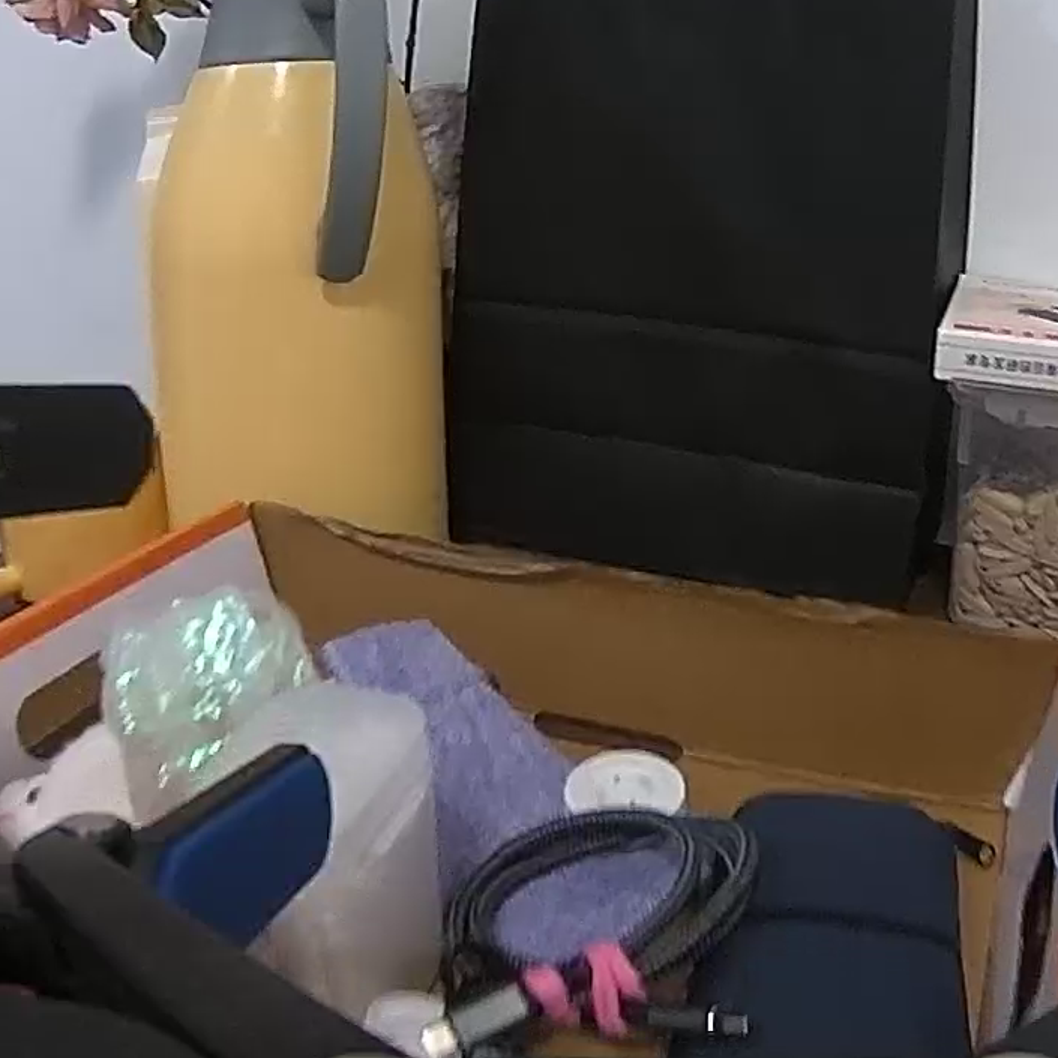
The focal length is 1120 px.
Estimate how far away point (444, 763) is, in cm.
33.9
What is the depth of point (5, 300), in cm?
87.5
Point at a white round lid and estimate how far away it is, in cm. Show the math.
Location: (614, 782)
Edge pixels: (566, 781), (683, 781)
Size in pixels = 683 − 566 = 117 px
Actual size ≈ 4.0 cm
Distance from the camera = focal length × actual size ÷ size in pixels = 1120 × 4.0 ÷ 117 = 38.3 cm
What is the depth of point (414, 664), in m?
0.350
